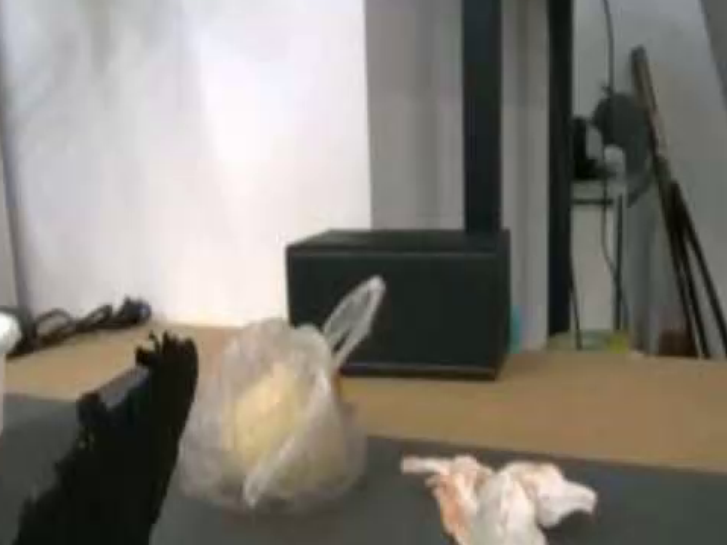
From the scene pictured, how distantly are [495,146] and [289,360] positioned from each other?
1.654 ft

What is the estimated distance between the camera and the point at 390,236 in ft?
2.400

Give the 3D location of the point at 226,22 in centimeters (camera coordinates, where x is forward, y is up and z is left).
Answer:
(89.6, 21.3, 15.3)

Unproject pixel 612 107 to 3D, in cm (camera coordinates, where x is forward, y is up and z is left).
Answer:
(258.9, 43.7, -88.5)

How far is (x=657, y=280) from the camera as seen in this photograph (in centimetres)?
268.3

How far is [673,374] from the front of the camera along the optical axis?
25.12 inches

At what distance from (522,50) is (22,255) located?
81.1cm

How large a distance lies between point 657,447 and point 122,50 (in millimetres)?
743

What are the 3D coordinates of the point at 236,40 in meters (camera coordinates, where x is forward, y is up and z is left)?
(0.894, 0.197, 0.142)

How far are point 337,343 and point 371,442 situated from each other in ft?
0.214

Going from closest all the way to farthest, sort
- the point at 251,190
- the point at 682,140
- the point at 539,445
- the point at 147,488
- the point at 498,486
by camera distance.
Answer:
the point at 147,488
the point at 498,486
the point at 539,445
the point at 251,190
the point at 682,140

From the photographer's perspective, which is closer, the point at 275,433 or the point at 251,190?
the point at 275,433

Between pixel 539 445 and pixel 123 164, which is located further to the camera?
pixel 123 164

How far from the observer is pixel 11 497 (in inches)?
3.42

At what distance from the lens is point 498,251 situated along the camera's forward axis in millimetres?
641

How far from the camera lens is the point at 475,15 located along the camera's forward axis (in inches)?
34.59

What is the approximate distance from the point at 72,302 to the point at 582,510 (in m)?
0.842

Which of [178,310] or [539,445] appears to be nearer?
[539,445]

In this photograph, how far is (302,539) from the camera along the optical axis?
1.342 ft

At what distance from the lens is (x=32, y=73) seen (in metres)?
1.034

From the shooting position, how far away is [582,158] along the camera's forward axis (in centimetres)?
196.6

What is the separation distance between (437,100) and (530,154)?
0.394 m

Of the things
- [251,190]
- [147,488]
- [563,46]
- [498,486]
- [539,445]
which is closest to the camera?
[147,488]
